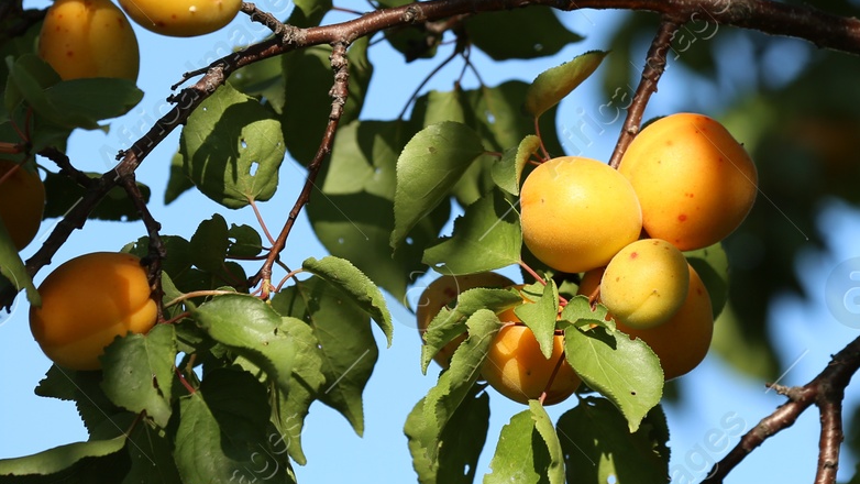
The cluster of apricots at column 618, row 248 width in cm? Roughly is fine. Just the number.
8
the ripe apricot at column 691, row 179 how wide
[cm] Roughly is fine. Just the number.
4
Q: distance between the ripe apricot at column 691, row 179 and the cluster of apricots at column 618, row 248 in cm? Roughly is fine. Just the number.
3
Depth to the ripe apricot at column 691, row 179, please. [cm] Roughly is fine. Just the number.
72
